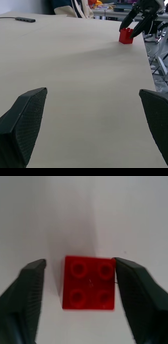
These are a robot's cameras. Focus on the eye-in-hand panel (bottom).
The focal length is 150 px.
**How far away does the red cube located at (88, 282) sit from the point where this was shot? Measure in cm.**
9.2 cm

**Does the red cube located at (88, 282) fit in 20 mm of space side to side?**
No

